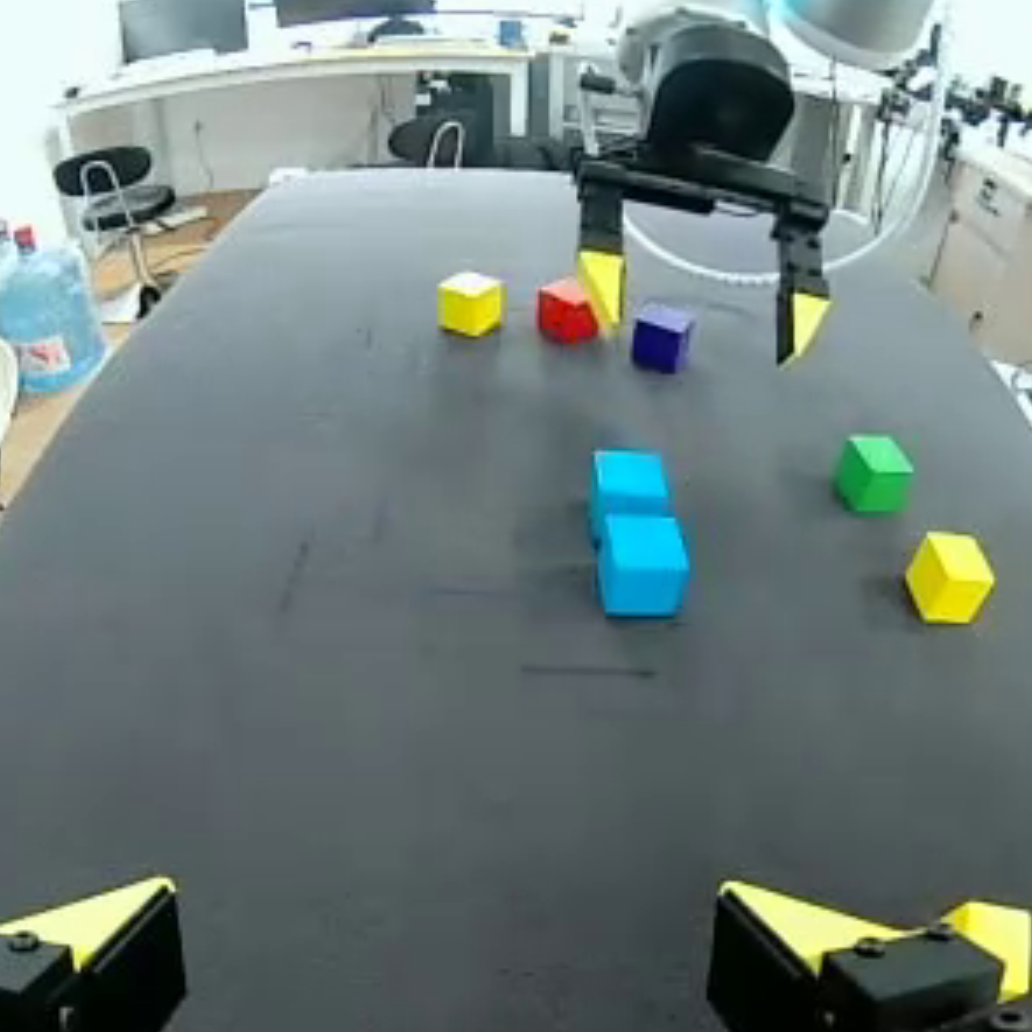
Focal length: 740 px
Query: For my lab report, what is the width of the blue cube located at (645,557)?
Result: about 35 mm
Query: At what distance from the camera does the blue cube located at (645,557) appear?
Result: about 283 mm
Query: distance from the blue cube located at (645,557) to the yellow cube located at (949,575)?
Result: about 148 mm
